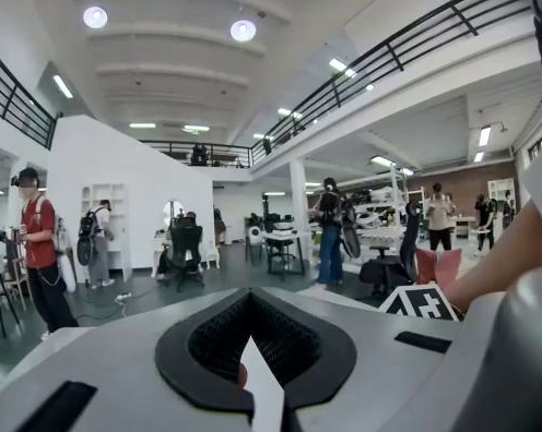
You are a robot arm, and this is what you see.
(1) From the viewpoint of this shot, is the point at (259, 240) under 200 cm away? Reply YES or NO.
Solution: NO
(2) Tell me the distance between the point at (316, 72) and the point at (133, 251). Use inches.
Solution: 285 in
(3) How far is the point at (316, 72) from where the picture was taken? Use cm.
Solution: 441 cm
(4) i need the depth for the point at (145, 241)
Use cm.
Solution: 272 cm
